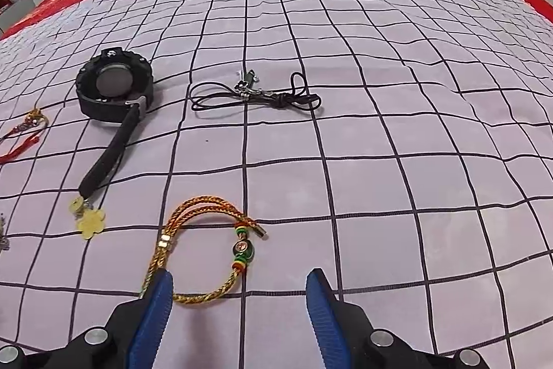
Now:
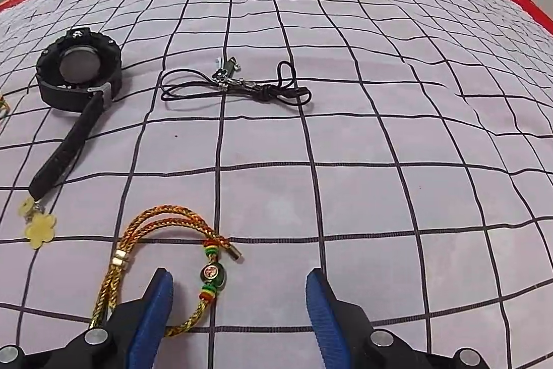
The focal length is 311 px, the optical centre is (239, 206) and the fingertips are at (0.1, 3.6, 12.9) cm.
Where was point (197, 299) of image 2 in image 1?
[230, 270]
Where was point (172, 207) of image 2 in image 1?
[208, 198]
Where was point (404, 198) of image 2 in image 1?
[403, 184]
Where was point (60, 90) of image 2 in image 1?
[98, 103]
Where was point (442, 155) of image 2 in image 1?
[438, 146]
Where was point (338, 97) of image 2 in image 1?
[345, 101]
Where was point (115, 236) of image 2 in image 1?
[159, 224]
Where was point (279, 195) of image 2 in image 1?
[296, 184]
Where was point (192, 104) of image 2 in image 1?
[219, 112]
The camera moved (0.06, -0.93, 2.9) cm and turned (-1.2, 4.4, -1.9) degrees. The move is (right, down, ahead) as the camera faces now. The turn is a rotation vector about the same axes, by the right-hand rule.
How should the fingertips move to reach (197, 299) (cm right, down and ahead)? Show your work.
In image 1: (230, 270)
Lens distortion: too large to triangulate
Depth: about 11.9 cm
Right of the camera: about -1.7 cm
Down from the camera: about 3.7 cm
From the fingertips = (right, down, depth) - fingertips = (-1.7, 3.7, 11.9) - (0.1, 3.6, 12.9) = (-1.8, 0.1, -1.0) cm
Would the fingertips close on that exact spot? yes
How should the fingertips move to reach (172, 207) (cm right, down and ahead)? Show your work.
In image 1: (208, 198)
Lens distortion: small
Corrected for the turn = (208, 198) rotated by (1.2, -4.4, 1.9) degrees = (184, 190)
Disparity in y = 190 - 207 = -17 px
Pixels from centre = 190 - 206 = -16 px
Depth = (focal length * move down - pixels from centre * move ahead) / disparity = (311 * (-0.93) - (-16) * 2.9) / (-17) = (-289.23 - (-46.4)) / (-17) = -242.83 / (-17) = 14.3 cm
Right of the camera = (x - centre x) * depth / focal length = (172 - 239) * 14.3 / 311 = -3.1 cm
Down from the camera = (y - centre y) * depth / focal length = (207 - 206) * 14.3 / 311 = 0.0 cm
From the fingertips = (right, down, depth) - fingertips = (-3.1, 0.0, 14.3) - (0.1, 3.6, 12.9) = (-3.2, -3.6, 1.4) cm
Would the fingertips close on that exact spot? no
